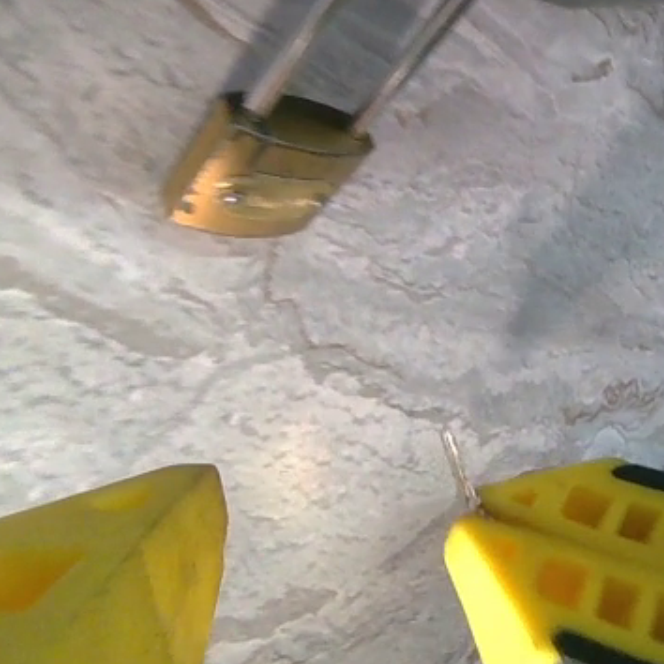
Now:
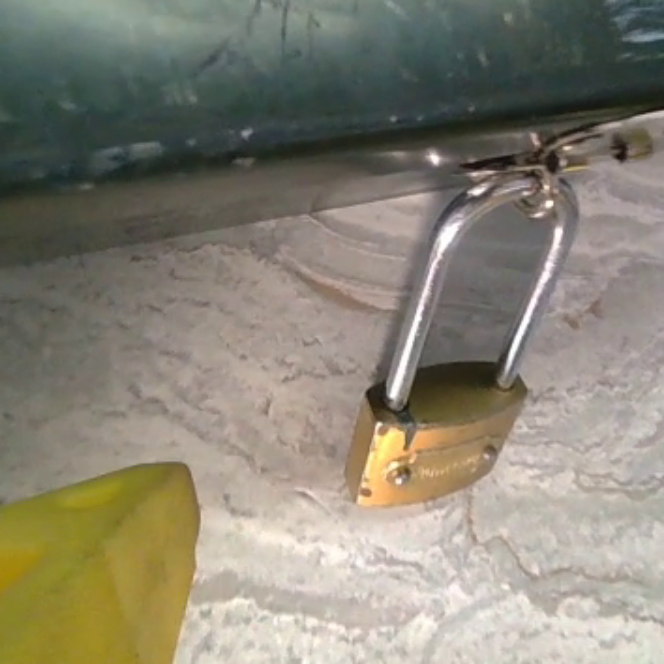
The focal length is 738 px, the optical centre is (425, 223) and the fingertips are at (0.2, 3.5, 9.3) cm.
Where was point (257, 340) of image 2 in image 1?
[96, 17]
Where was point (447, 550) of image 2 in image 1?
[241, 298]
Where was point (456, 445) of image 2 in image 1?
[297, 178]
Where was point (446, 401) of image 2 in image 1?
[300, 129]
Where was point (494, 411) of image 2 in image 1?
[341, 153]
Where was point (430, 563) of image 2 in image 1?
[222, 307]
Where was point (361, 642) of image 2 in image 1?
[137, 366]
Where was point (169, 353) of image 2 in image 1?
out of view
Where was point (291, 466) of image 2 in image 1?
[104, 166]
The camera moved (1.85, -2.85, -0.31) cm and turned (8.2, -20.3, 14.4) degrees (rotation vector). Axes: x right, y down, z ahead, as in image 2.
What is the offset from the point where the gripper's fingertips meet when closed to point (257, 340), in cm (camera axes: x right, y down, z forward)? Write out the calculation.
In image 1: (96, 17)
Lens distortion: small
Without the rotation = (96, 17) rotated by (-8.2, 20.3, -14.4) degrees = (356, 188)
Shift in y = 188 − 340 = -152 px
Pixels from centre = 188 − 223 = -35 px
Depth = (focal length × move down − pixels from centre × move ahead) / shift = (738 × (-2.85) − (-35) × (-0.31)) / (-152) = (-2103.3 − 10.85) / (-152) = -2114.15 / (-152) = 13.9 cm
Right of the camera = (x − centre x) × depth / focal length = (257 − 425) × 13.9 / 738 = -3.2 cm
Down from the camera = (y − centre y) × depth / focal length = (340 − 223) × 13.9 / 738 = 2.2 cm
Offset = (right, down, depth) − fingertips = (-3.2, 2.2, 13.9) − (0.2, 3.5, 9.3) = (-3.4, -1.3, 4.6) cm
If I closed now, would that point be between the fingertips? no
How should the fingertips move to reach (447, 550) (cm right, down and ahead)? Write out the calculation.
In image 1: (241, 298)
Lens distortion: small
Without the rotation = (241, 298) rotated by (-8.2, 20.3, -14.4) degrees = (541, 416)
Shift in y = 416 − 550 = -134 px
Pixels from centre = 416 − 223 = 193 px
Depth = (focal length × move down − pixels from centre × move ahead) / shift = (738 × (-2.85) − 193 × (-0.31)) / (-134) = (-2103.3 − (-59.83)) / (-134) = -2043.47 / (-134) = 15.2 cm
Right of the camera = (x − centre x) × depth / focal length = (447 − 425) × 15.2 / 738 = 0.5 cm
Down from the camera = (y − centre y) × depth / focal length = (550 − 223) × 15.2 / 738 = 6.7 cm
Offset = (right, down, depth) − fingertips = (0.5, 6.7, 15.2) − (0.2, 3.5, 9.3) = (0.3, 3.2, 5.9) cm
If I closed now, would that point be between the fingertips? no
